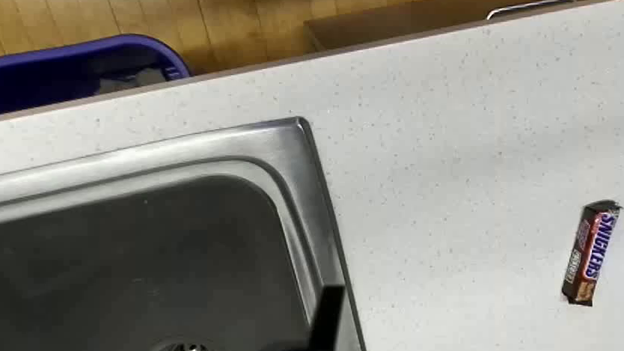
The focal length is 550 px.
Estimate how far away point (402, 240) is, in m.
0.540
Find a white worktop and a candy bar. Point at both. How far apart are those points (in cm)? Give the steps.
White worktop: pixel (447, 203), depth ≈ 53.3 cm
Candy bar: pixel (592, 254), depth ≈ 56.7 cm
Difference across the image ≈ 16.1 cm
Depth difference = 56.7 - 53.3 = 3.4 cm
Total distance = √(difference across the image² + depth difference²) = √(16.1² + 3.4²) = 16.5 cm
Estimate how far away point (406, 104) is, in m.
0.482
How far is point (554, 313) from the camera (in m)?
0.621
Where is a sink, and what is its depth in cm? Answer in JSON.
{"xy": [312, 225], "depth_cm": 51.0}
